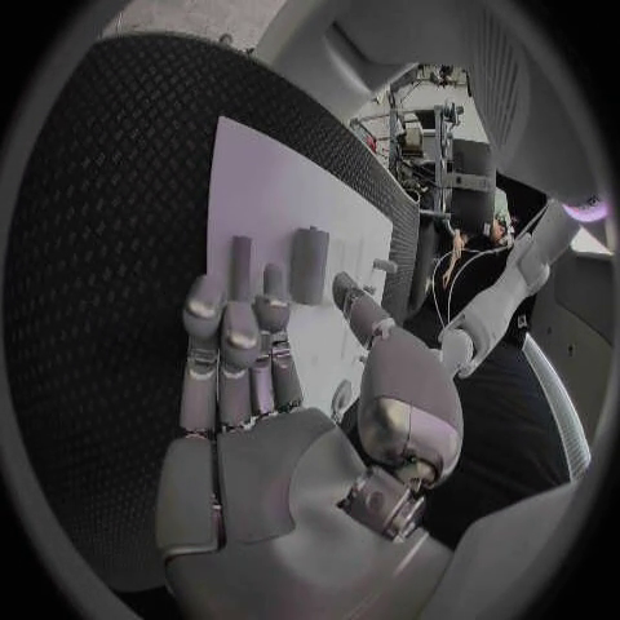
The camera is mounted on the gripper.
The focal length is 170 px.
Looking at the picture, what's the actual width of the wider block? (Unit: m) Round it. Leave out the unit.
0.04

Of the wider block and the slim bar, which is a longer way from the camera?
wider block

